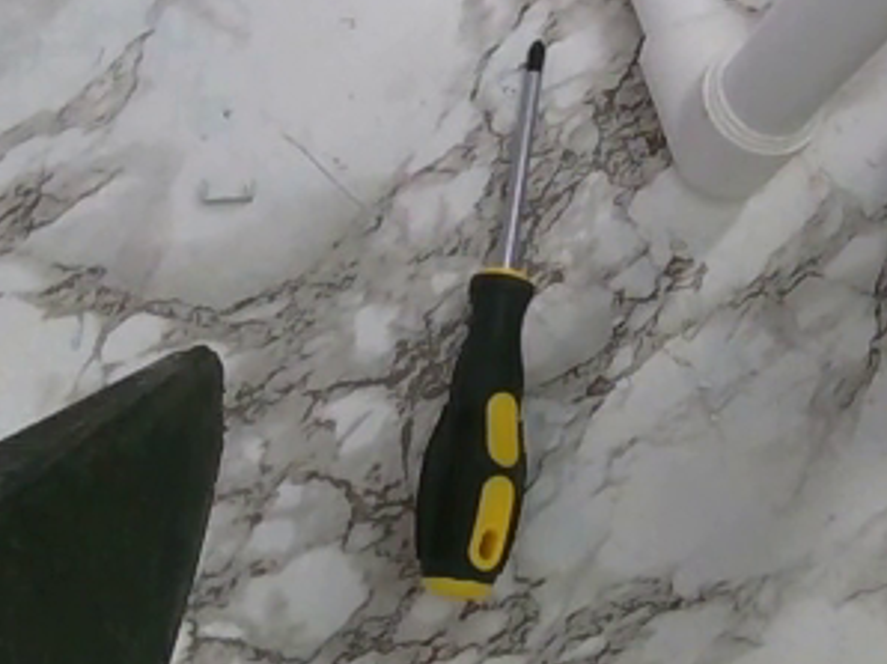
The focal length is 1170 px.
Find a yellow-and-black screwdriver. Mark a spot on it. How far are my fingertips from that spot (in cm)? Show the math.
Where the fingertips would meet: at (567, 382), depth ≈ 14.9 cm
Yellow-and-black screwdriver: at (474, 457), depth ≈ 28.9 cm
Forward = object depth - fingertip depth = 28.9 - 14.9 = 14.0 cm
Right of the fingertips ≈ -2.9 cm
Down from the fingertips ≈ 3.6 cm
Distance = sqrt(forward^2 + right^2 + down^2) = sqrt(14.0^2 + (-2.9)^2 + 3.6^2) = 14.7 cm
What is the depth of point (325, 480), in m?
0.30
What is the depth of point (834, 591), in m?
0.32
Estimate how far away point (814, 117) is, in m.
0.30
